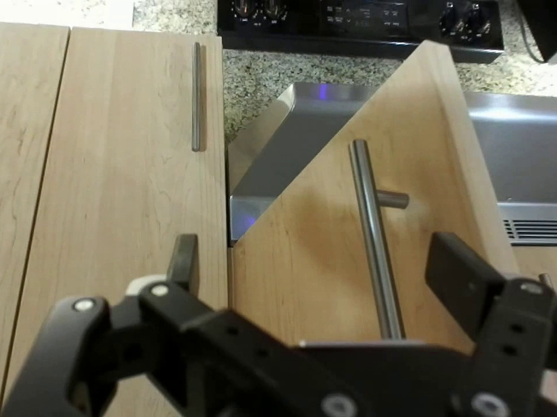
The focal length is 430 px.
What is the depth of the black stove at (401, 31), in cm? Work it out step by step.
True span ~ 76.5 cm
Opposite edges: (218, 31), (501, 31)
Apparent span = 501 - 218 = 283 px
Depth = focal length * true span / apparent span = 430 * 76.5 / 283 = 116.2 cm
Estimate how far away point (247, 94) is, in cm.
106.5
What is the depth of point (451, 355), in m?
0.09
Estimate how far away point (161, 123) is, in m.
0.65
